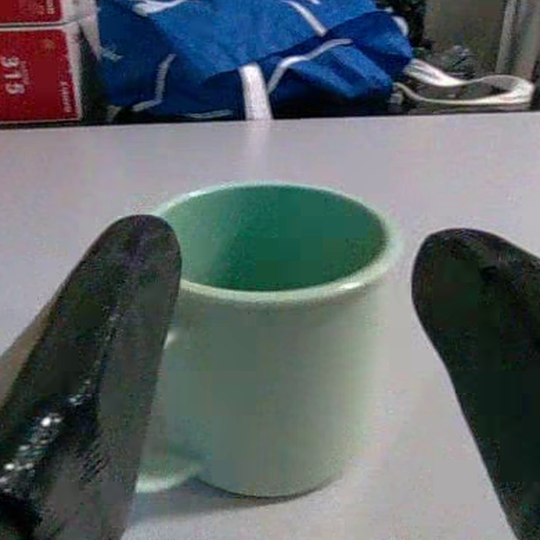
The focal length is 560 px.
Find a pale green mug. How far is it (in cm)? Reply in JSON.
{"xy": [273, 333], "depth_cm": 15.6}
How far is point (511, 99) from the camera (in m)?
0.696
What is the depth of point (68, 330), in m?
0.064
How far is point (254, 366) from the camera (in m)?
0.161
